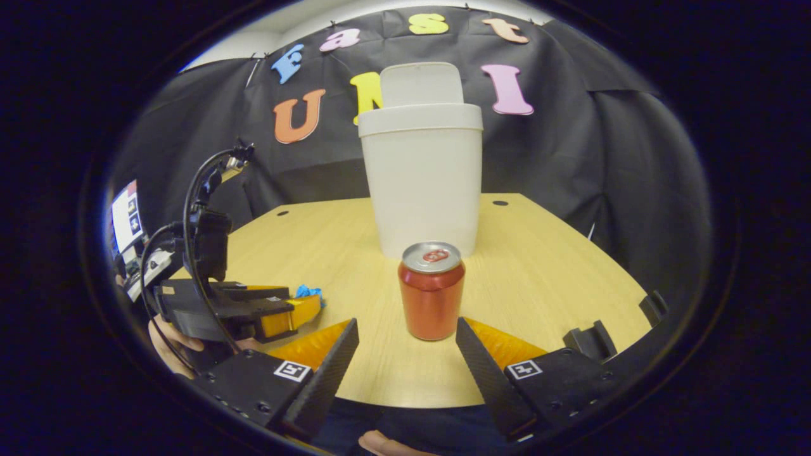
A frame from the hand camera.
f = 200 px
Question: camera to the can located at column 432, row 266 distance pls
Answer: 18.1 cm.

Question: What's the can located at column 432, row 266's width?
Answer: Approximately 5.9 cm.

